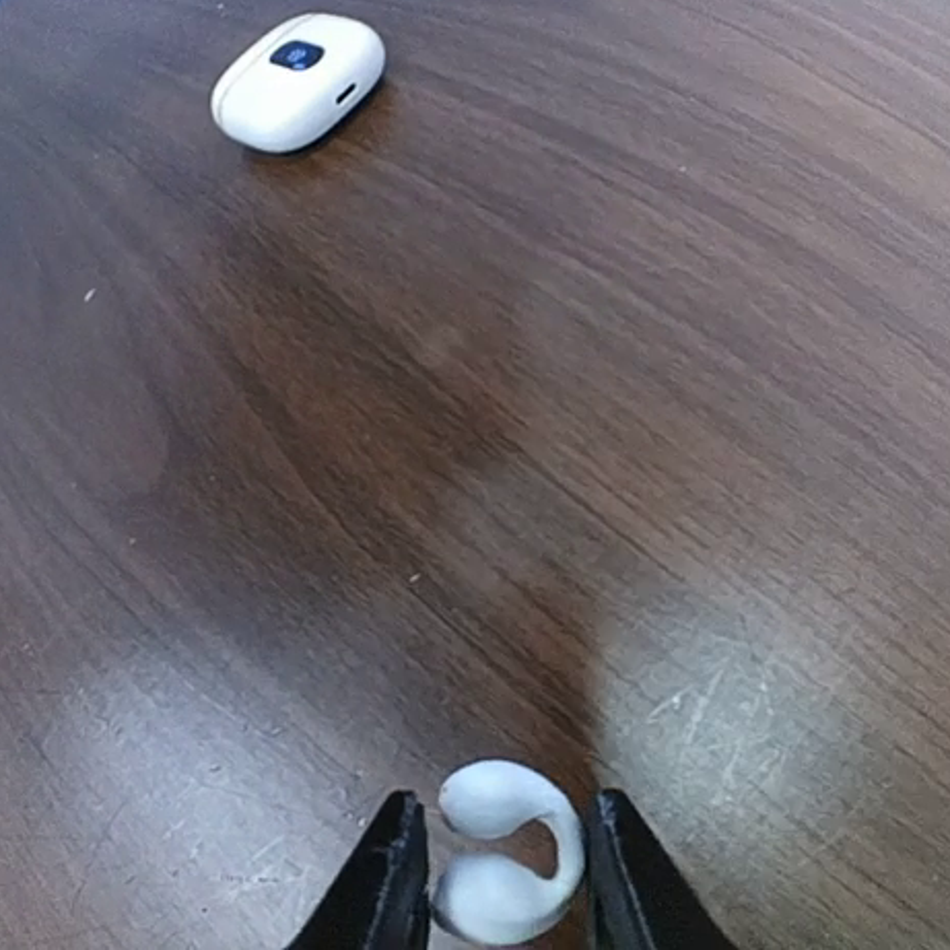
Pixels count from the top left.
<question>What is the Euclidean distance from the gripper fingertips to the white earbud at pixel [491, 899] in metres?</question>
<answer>0.012 metres.</answer>
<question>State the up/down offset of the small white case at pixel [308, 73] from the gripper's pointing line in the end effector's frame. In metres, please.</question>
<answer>Up 0.116 metres.</answer>
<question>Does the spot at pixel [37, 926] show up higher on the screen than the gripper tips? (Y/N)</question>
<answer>N.</answer>
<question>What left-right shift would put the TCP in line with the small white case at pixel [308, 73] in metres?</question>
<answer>Left 0.056 metres.</answer>
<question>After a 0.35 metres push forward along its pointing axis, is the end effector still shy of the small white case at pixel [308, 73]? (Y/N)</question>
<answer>N.</answer>
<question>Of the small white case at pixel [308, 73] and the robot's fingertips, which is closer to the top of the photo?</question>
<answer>The small white case at pixel [308, 73].</answer>
